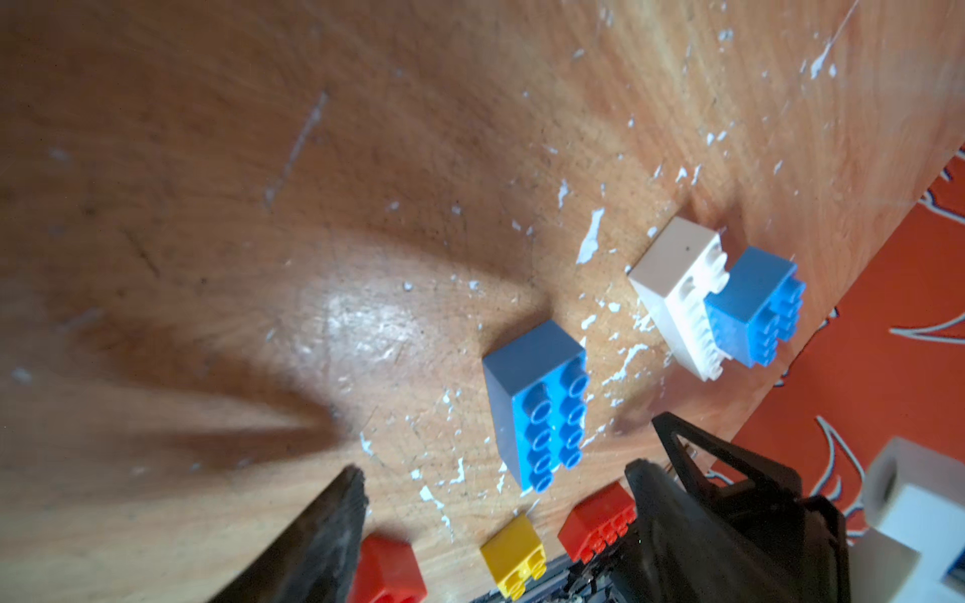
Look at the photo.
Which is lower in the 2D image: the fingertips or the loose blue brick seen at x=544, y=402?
The fingertips are lower in the 2D image.
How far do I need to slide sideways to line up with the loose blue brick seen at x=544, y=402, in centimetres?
From here, 1.8 centimetres to the right.
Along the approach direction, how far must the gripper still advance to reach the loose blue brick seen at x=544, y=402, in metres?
Estimated 0.019 metres.
